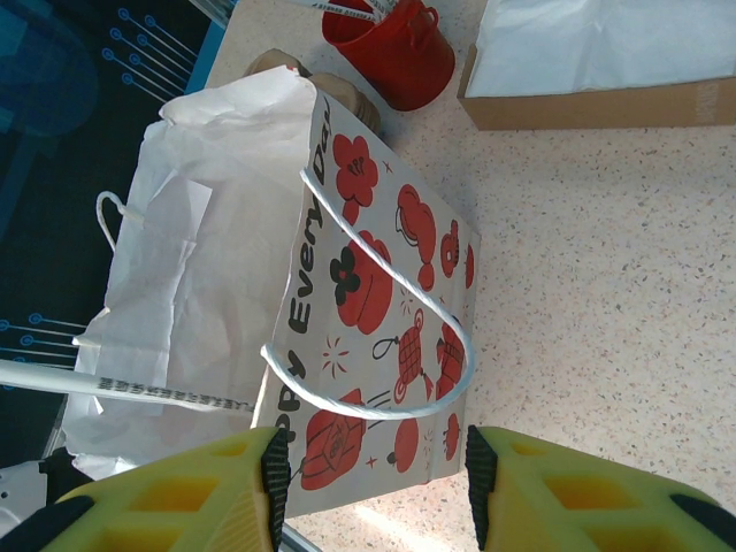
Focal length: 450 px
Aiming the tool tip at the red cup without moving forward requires 2.9 centimeters right and 7.7 centimeters up.
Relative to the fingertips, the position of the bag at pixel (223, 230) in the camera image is higher.
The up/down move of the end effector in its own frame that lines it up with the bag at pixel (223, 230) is 3.7 centimeters down.
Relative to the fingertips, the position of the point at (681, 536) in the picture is lower.
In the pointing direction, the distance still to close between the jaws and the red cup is 41.9 centimeters.
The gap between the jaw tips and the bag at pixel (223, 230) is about 26.0 centimeters.
